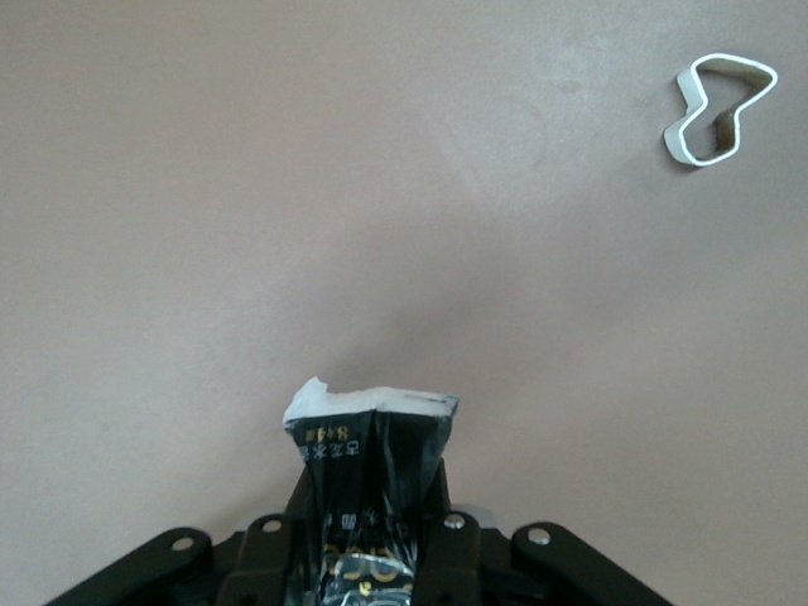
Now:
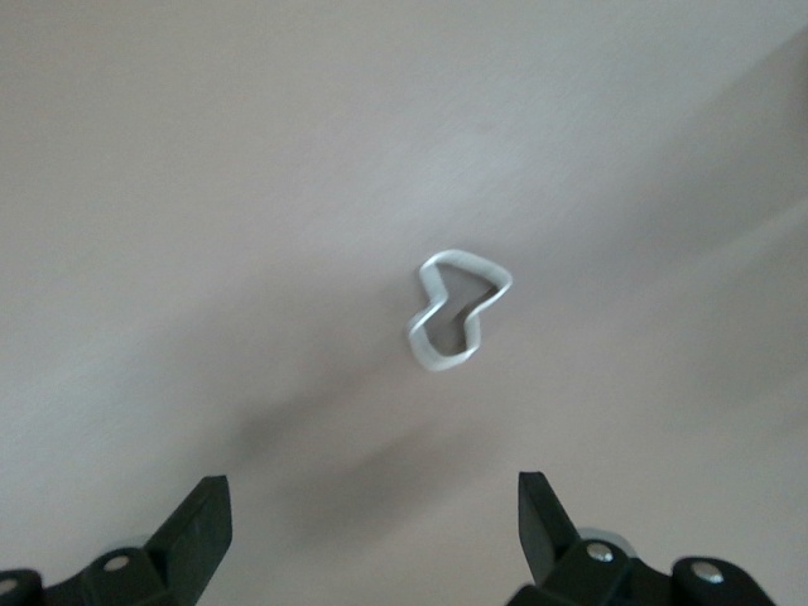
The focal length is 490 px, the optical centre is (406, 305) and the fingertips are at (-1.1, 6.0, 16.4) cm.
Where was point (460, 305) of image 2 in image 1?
[721, 108]
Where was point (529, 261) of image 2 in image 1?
[795, 58]
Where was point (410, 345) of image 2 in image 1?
[670, 152]
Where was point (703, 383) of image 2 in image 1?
out of view
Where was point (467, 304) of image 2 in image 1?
[728, 107]
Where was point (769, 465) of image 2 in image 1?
out of view
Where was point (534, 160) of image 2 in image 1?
out of view
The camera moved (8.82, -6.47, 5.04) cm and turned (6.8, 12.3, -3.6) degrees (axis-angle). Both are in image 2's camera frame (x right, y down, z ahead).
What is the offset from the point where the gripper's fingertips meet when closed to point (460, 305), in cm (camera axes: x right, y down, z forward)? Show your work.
Match in image 1: (721, 108)
Lens distortion: small
Without the rotation = (721, 108) rotated by (-6.8, -12.3, 3.6) degrees = (589, 203)
Parallax in x = 589 - 460 = 129 px
Pixels from centre = 589 - 406 = 183 px
Depth = (focal length · move right - pixels from centre · move ahead) / parallax = (490 · 8.82 - 183 · 5.04) / 129 = (4321.8 - 922.32) / 129 = 3399.48 / 129 = 26.4 cm
Right of the camera = (x - centre x) · depth / focal length = (460 - 406) · 26.4 / 490 = 2.9 cm
Down from the camera = (y - centre y) · depth / focal length = (305 - 305) · 26.4 / 490 = 0.0 cm
From the fingertips = (right, down, depth) - fingertips = (2.9, 0.0, 26.4) - (-1.1, 6.0, 16.4) = (4.0, -6.0, 10.0) cm
Is that point where the fingertips would close? no
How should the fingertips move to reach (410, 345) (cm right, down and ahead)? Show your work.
Match in image 1: (670, 152)
Lens distortion: small
Without the rotation = (670, 152) rotated by (-6.8, -12.3, 3.6) degrees = (548, 236)
Parallax in x = 548 - 410 = 138 px
Pixels from centre = 548 - 406 = 142 px
Depth = (focal length · move right - pixels from centre · move ahead) / parallax = (490 · 8.82 - 142 · 5.04) / 138 = (4321.8 - 715.68) / 138 = 3606.12 / 138 = 26.1 cm
Right of the camera = (x - centre x) · depth / focal length = (410 - 406) · 26.1 / 490 = 0.2 cm
Down from the camera = (y - centre y) · depth / focal length = (345 - 305) · 26.1 / 490 = 2.1 cm
From the fingertips = (right, down, depth) - fingertips = (0.2, 2.1, 26.1) - (-1.1, 6.0, 16.4) = (1.3, -3.9, 9.7) cm
Is that point where the fingertips would close? no
